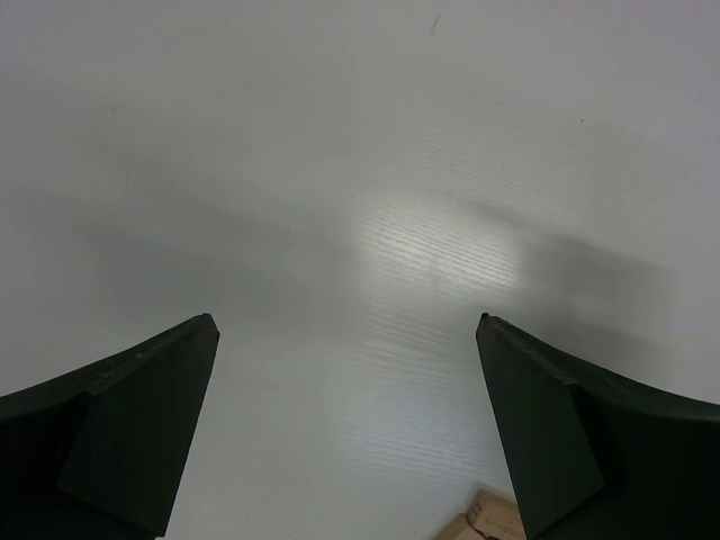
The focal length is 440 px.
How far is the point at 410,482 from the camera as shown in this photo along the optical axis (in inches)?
12.98

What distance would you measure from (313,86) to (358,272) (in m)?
0.126

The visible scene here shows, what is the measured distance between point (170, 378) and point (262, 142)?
0.668 ft

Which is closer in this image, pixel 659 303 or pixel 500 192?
pixel 500 192

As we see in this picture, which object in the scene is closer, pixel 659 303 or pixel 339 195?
pixel 339 195

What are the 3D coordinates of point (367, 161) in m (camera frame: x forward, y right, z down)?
(0.295, 0.002, -0.073)

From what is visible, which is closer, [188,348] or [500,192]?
[188,348]

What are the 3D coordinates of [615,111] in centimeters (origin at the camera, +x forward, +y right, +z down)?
(31.2, 18.0, -11.4)

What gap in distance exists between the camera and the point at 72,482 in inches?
3.06

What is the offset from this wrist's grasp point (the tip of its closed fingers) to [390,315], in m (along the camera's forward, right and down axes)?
(0.162, 0.026, 0.013)

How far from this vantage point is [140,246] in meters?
0.284

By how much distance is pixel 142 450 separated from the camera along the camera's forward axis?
0.102 metres

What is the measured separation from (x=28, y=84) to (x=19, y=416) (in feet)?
0.927

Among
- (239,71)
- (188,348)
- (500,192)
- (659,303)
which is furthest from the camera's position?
(659,303)

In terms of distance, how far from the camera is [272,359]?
0.305 meters

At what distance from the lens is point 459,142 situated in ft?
0.989

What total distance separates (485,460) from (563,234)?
18.0cm

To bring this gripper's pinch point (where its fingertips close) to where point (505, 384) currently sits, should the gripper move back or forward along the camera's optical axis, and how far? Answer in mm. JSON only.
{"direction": "back", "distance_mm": 27}

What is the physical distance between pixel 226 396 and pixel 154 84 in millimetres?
209

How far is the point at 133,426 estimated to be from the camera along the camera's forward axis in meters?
0.098

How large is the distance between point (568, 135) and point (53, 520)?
337mm

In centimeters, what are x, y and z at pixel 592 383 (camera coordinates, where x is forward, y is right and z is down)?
(8.6, 4.5, 2.2)

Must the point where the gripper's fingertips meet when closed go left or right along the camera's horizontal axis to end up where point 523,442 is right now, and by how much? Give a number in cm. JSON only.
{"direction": "right", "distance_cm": 4.7}

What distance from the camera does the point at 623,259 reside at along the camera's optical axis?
32.8cm

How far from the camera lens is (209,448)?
0.307 meters

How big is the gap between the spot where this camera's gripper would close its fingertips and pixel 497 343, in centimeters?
5.0

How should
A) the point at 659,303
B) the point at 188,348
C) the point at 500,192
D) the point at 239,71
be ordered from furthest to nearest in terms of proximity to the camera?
the point at 659,303 → the point at 500,192 → the point at 239,71 → the point at 188,348
